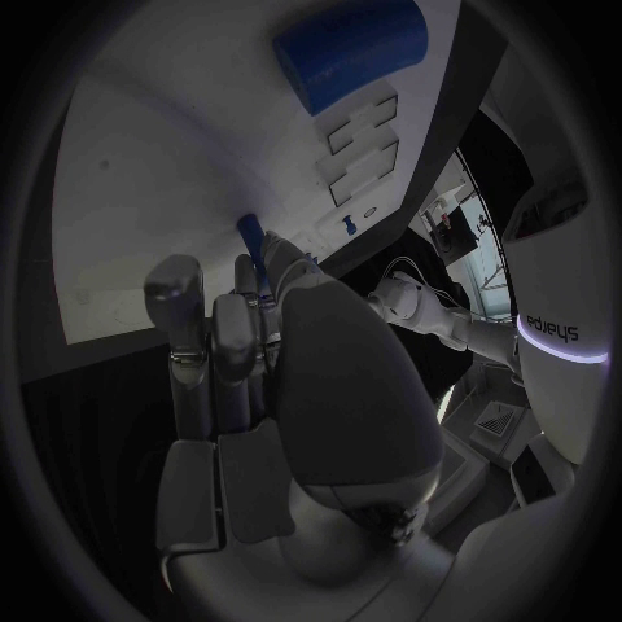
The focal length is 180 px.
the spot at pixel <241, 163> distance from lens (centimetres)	8.1
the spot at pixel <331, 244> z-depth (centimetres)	29.2
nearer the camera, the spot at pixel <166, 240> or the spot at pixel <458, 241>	spot at pixel <166, 240>
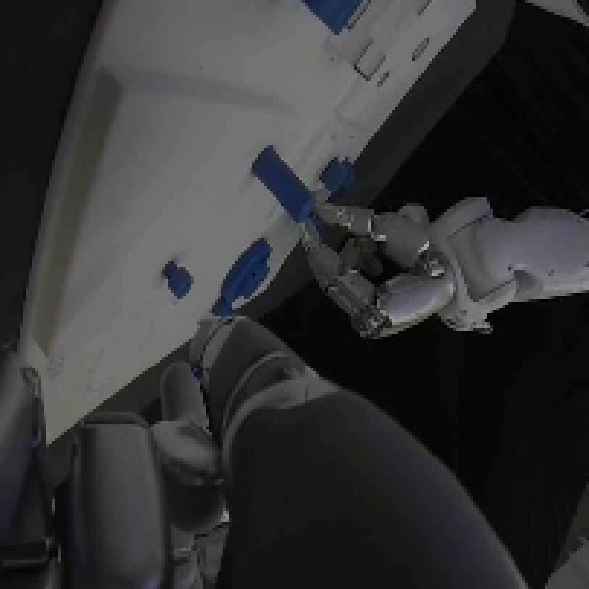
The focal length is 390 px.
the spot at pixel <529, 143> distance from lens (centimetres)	127.4
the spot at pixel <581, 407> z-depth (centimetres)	110.4
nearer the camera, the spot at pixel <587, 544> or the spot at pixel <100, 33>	spot at pixel <100, 33>
